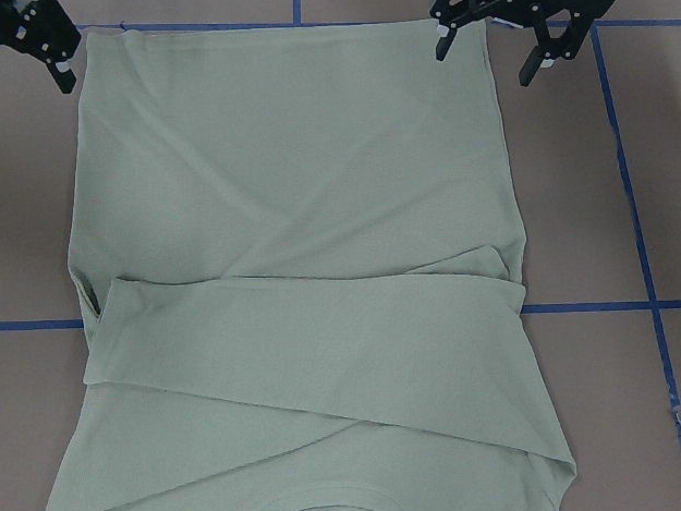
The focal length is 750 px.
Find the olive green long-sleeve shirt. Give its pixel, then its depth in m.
(312, 370), 0.800 m
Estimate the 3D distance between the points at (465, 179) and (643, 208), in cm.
21.8
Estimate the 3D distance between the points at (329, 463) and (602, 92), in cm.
57.9
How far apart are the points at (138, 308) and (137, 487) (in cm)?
18.2
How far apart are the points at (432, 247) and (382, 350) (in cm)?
14.0
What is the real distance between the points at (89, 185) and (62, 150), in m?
0.07
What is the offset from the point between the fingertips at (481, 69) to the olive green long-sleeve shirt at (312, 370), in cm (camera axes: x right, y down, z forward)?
-17.3, 31.4, 3.6
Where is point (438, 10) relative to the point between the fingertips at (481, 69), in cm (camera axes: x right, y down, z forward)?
-5.0, -4.4, -5.8
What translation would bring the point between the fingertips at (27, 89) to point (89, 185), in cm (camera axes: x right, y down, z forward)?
0.8, 8.7, 15.0
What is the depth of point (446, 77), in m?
0.97
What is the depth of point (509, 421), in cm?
78.1
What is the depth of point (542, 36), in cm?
71.2
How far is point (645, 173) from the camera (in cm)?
92.7
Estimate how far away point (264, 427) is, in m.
0.78
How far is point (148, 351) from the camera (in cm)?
78.5
